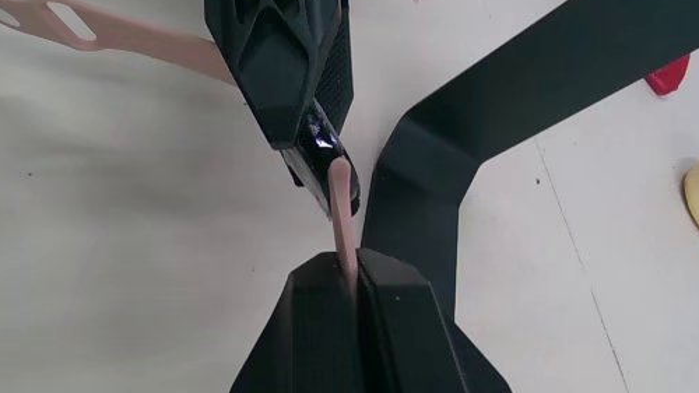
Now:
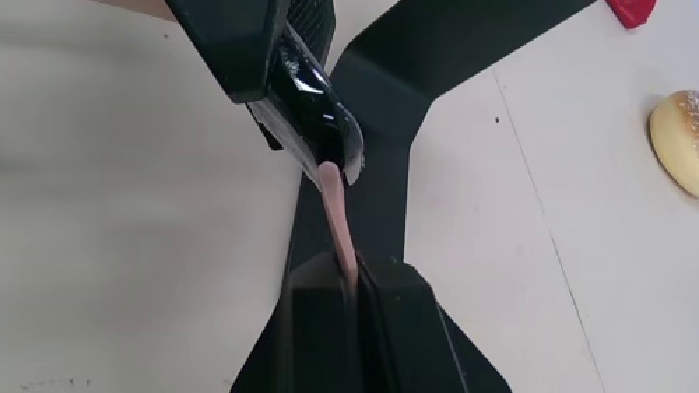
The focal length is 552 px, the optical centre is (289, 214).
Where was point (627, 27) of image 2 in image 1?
[659, 93]
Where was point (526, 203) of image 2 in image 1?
[567, 261]
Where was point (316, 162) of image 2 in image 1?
moved
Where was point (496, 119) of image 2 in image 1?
[537, 180]
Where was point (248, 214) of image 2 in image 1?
hidden
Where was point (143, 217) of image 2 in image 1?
[226, 265]
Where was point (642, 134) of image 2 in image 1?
[677, 197]
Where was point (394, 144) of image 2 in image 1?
[445, 202]
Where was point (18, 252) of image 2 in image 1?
[123, 293]
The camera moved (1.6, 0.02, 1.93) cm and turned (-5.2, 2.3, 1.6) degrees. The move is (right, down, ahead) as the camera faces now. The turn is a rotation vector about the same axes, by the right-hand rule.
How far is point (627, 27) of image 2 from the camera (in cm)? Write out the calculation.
In image 1: (659, 93)
Lens distortion: small
Corrected for the turn = (659, 93) rotated by (5.2, -2.3, -1.6) degrees = (632, 33)
Parallax in y = 33 - 27 = 6 px, too small to triangulate
Depth ≈ 44.3 cm
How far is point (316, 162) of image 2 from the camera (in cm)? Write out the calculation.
In image 1: it moved, so can't triangulate
Depth ≈ 8.8 cm
